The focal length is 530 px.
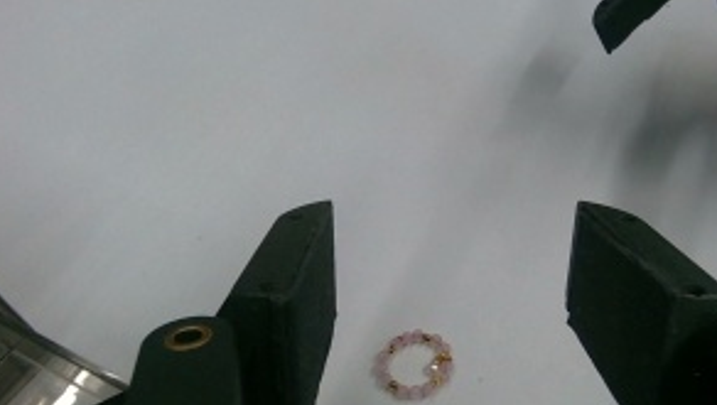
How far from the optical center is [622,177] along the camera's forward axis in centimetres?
26.4

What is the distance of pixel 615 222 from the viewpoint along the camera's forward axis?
8.5 centimetres

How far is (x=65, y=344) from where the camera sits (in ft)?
0.655

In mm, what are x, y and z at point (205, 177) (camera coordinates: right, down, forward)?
(-70, -11, 252)

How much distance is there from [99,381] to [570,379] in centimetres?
17.0

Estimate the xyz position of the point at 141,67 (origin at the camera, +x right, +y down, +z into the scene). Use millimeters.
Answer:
(-117, -73, 301)

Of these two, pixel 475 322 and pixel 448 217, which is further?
pixel 448 217

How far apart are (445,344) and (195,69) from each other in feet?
0.664

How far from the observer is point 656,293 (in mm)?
69

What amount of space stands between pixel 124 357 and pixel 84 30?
0.210 m

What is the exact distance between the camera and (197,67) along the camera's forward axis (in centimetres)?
30.4

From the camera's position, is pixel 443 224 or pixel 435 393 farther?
pixel 443 224

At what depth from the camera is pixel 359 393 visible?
0.190 meters

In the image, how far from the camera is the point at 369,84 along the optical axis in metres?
0.301

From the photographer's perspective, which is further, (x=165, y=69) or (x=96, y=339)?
(x=165, y=69)

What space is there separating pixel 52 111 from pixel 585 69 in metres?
0.297

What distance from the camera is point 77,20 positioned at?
0.326 m
